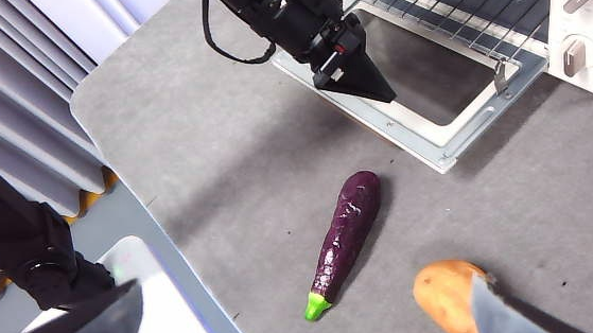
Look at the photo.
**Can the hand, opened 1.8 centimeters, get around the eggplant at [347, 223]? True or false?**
False.

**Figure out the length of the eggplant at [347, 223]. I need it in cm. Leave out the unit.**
16

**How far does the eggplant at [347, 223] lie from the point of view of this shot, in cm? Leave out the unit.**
49

